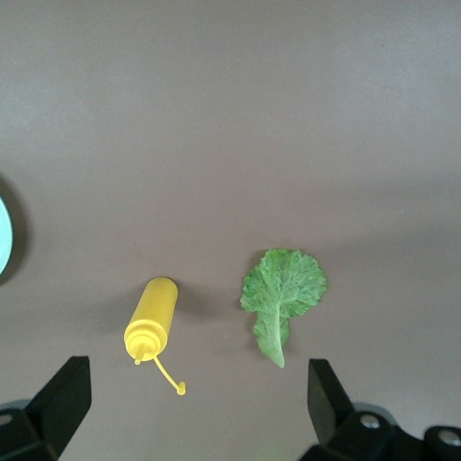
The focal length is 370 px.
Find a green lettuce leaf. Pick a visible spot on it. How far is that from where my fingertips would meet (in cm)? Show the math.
Where the fingertips would meet: at (202, 367), depth ≈ 16.4 cm
Green lettuce leaf: at (287, 282), depth ≈ 52.3 cm
Ahead = object depth − fingertip depth = 52.3 − 16.4 = 35.9 cm
Right of the fingertips ≈ 9.6 cm
Down from the fingertips ≈ 1.2 cm
Distance = √(ahead² + right² + down²) = √(35.9² + 9.6² + 1.2²) = 37.2 cm
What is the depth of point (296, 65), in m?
0.467
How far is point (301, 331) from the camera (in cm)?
56.5
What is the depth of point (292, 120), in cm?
48.4
